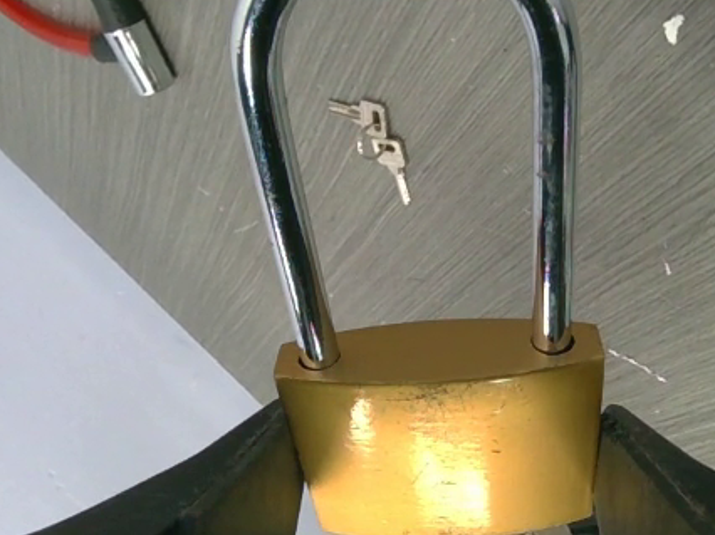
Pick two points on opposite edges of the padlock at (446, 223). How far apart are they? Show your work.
Actual size ≈ 4.6 cm
Endpoints: (273, 240), (573, 212)
Size in the image = sqrt((573 - 273)^2 + (240 - 212)^2) = 301 px
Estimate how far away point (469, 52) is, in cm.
30.7
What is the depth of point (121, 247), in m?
0.671
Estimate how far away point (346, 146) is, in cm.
39.5
